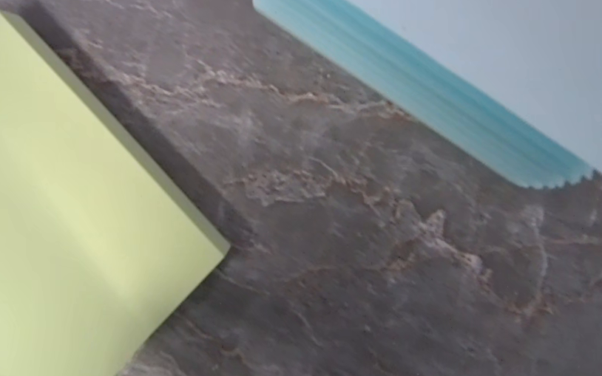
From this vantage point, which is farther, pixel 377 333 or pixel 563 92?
pixel 377 333

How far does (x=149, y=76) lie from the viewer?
0.125m

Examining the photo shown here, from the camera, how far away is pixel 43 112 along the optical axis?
114mm

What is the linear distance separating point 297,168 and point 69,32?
6.8 centimetres

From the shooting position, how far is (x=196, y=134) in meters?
0.127

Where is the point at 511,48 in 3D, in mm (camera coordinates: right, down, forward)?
(45, -29, 109)

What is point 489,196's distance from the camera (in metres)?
0.132

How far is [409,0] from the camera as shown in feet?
0.342

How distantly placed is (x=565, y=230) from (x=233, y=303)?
0.087 metres

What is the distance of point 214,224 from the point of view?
129mm

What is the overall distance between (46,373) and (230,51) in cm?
8.5

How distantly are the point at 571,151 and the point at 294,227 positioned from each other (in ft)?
0.210

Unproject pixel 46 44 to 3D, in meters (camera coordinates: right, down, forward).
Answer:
(-0.065, -0.034, 0.121)

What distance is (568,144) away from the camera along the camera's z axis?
105 mm

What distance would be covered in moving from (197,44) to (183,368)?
7.8cm

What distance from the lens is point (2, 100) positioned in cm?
11.3

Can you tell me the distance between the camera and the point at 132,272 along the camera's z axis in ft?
0.388

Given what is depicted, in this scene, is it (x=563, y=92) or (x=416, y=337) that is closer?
(x=563, y=92)

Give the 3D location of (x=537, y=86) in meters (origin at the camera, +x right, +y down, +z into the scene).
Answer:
(0.050, -0.021, 0.108)

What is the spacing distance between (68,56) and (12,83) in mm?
16
